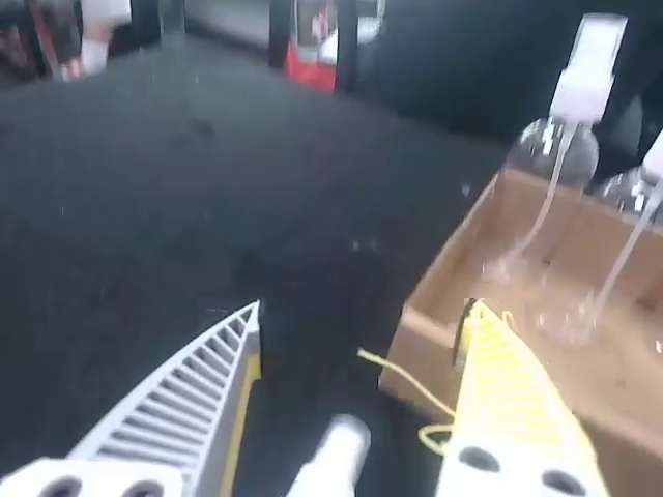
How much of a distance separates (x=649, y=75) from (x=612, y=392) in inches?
15.78

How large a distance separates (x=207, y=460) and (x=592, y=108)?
0.220 m

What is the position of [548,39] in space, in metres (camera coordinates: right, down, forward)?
(0.243, -0.213, 0.502)

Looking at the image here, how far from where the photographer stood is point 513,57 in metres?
0.531

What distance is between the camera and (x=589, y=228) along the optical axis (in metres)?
0.262

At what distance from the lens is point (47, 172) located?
13.11 inches

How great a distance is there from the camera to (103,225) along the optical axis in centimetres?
29.8

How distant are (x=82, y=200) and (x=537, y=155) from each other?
0.909 feet

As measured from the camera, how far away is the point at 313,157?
391 mm

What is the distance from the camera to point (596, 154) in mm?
235

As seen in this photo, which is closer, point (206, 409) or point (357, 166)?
point (206, 409)

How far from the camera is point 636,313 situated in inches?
11.03

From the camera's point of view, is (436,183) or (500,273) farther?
(436,183)

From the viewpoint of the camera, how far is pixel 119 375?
0.218m

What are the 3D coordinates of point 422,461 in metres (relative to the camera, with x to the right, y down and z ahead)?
(0.044, 0.095, 0.203)

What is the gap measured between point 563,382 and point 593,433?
0.258 feet

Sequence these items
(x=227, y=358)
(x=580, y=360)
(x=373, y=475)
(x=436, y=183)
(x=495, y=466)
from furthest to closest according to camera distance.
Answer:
(x=436, y=183) > (x=580, y=360) > (x=373, y=475) > (x=227, y=358) > (x=495, y=466)

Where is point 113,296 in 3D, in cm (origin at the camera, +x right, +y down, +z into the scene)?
(-11.1, 3.0, 25.4)

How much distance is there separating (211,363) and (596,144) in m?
0.220

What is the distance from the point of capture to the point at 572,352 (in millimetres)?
255

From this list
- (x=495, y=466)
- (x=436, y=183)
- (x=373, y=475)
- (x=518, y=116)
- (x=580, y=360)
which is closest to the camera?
(x=495, y=466)

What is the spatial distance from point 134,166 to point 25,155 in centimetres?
7.8
